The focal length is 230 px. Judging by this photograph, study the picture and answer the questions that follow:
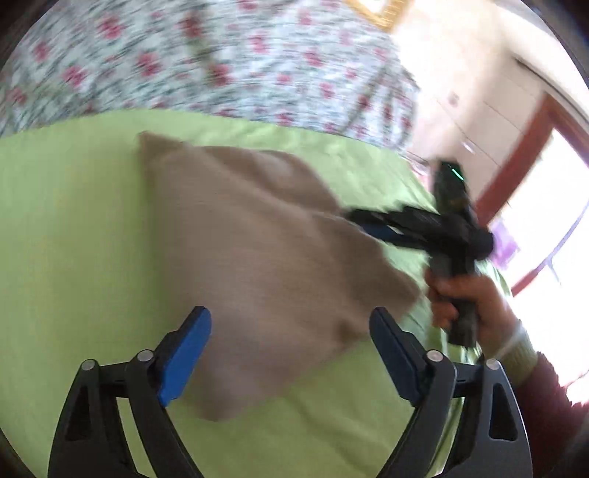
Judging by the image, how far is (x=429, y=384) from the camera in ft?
0.19

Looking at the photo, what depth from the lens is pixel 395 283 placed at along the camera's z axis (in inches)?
9.35

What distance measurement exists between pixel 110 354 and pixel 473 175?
7.754ft

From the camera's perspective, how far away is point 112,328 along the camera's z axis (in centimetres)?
14.0

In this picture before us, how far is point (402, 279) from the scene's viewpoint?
23.8 cm

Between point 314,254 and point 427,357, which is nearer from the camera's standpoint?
point 427,357

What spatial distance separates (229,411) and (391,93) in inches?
34.79

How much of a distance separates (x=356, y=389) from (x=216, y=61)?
53.5 centimetres

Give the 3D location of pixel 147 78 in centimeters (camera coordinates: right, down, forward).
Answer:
(-24.0, -28.4, 24.9)

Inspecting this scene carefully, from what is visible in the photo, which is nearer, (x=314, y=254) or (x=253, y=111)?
(x=314, y=254)

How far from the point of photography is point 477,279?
172 millimetres

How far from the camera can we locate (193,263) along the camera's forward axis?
174 mm

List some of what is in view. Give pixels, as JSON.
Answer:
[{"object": "green sheet", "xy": [66, 228]}, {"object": "doorway", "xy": [544, 206]}, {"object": "beige fleece garment", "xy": [265, 257]}]

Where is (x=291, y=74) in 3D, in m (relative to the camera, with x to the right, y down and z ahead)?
(0.004, -0.388, 0.406)

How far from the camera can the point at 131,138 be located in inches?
9.83

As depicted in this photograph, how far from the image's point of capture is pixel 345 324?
215 mm

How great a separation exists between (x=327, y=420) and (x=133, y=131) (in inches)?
17.68

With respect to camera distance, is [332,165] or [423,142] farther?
[423,142]
